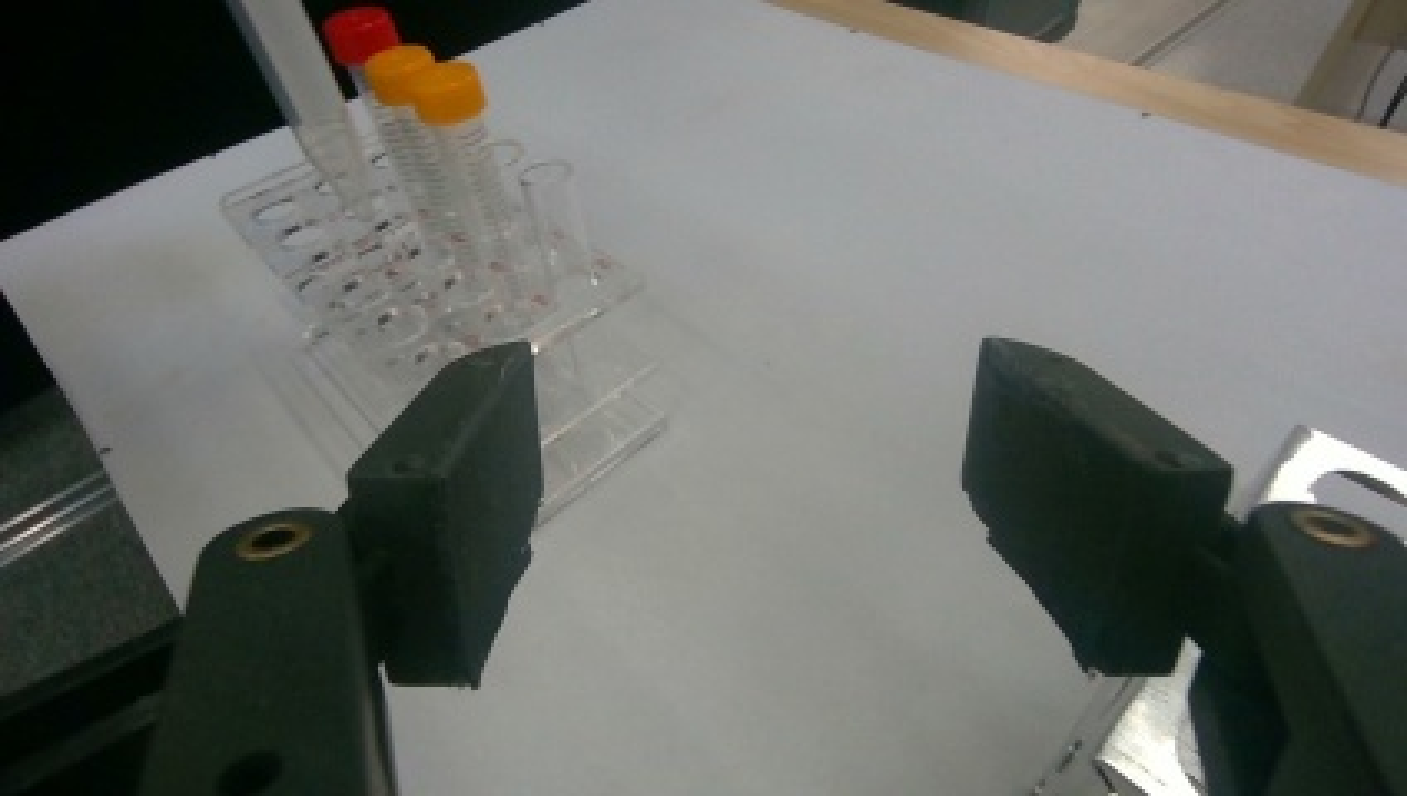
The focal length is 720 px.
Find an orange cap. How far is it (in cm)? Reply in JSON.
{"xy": [446, 91], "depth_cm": 20.7}
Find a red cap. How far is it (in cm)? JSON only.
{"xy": [370, 38], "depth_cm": 23.1}
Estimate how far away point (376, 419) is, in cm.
28.6
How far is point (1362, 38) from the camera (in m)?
1.195
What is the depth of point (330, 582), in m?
0.061
